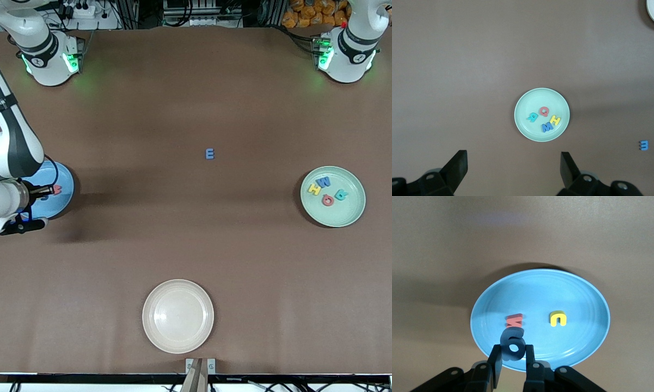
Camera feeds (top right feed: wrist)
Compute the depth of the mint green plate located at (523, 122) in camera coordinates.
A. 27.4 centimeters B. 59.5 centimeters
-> B. 59.5 centimeters
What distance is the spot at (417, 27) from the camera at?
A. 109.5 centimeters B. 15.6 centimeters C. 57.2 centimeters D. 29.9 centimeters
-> C. 57.2 centimeters
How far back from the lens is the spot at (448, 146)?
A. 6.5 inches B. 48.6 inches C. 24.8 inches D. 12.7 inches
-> C. 24.8 inches
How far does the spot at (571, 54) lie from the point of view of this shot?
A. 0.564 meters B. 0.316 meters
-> A. 0.564 meters
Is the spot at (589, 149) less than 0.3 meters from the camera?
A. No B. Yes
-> A. No
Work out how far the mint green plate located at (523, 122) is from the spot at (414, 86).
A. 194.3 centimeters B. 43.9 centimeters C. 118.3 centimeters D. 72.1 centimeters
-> B. 43.9 centimeters
